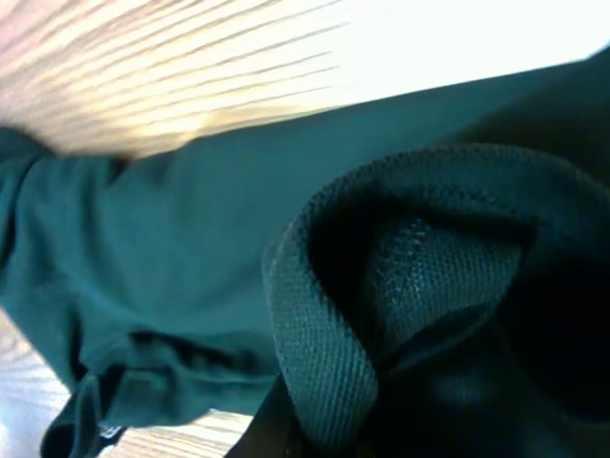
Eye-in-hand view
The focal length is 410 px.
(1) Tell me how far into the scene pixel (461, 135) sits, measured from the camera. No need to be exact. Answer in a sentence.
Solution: The camera's distance to pixel (461, 135) comes out to 157 millimetres.
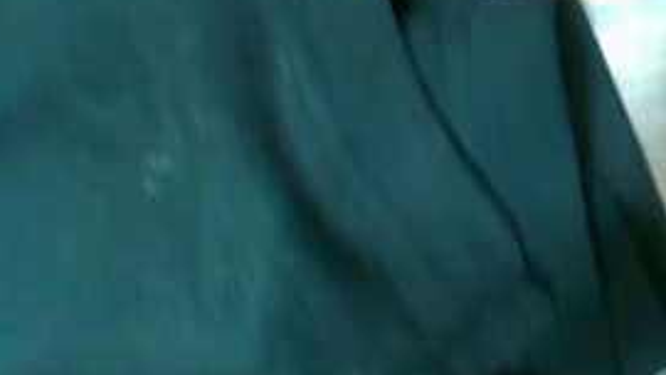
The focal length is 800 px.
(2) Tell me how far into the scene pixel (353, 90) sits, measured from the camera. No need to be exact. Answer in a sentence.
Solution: The camera's distance to pixel (353, 90) comes out to 162 millimetres.
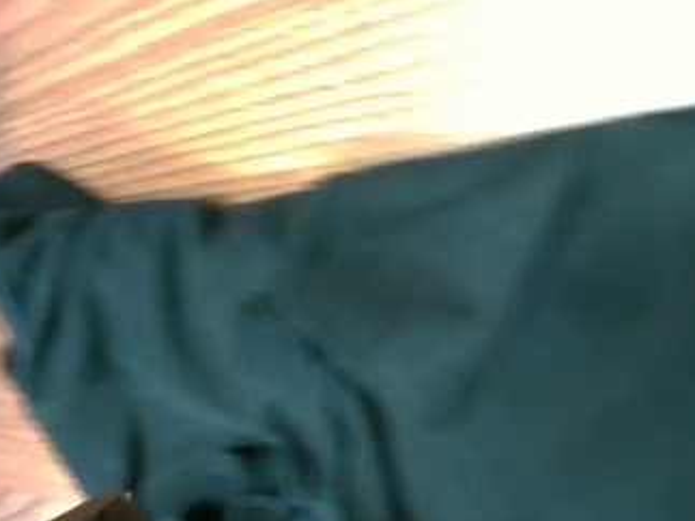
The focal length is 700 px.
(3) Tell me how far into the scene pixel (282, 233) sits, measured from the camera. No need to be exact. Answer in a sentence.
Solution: The camera's distance to pixel (282, 233) comes out to 291 millimetres.
